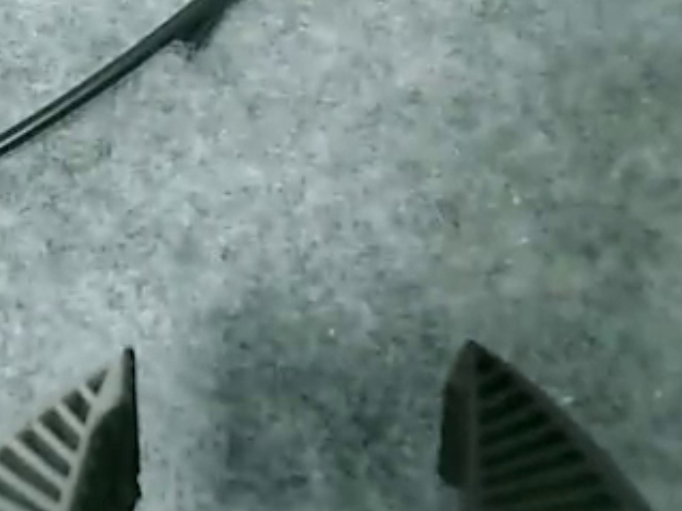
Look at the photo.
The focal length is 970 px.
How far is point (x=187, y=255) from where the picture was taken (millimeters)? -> approx. 133 millimeters
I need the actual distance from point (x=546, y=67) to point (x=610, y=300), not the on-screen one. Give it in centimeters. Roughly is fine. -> approx. 3 centimeters
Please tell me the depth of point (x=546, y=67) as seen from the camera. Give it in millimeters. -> approx. 137 millimeters
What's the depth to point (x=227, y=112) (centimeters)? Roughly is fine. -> approx. 14 centimeters
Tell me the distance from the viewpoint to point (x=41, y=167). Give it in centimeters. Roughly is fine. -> approx. 14 centimeters
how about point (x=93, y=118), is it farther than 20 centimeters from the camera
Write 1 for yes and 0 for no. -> 0
